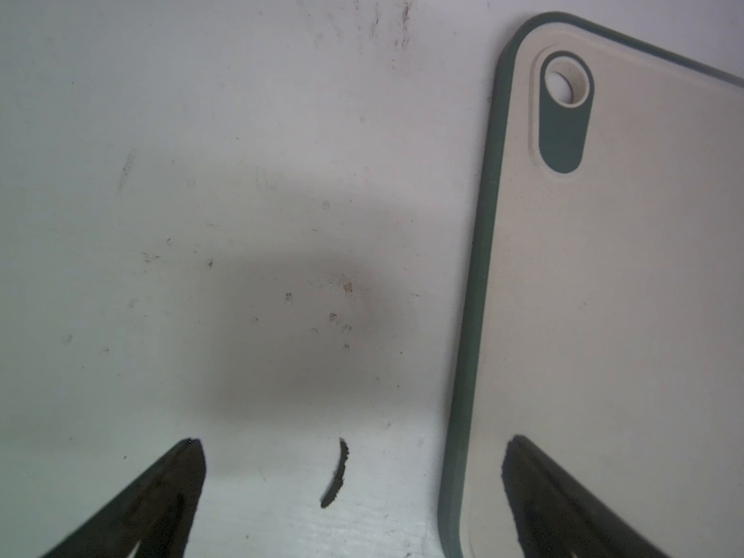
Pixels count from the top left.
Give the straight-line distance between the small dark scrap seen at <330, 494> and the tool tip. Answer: 5.4 centimeters
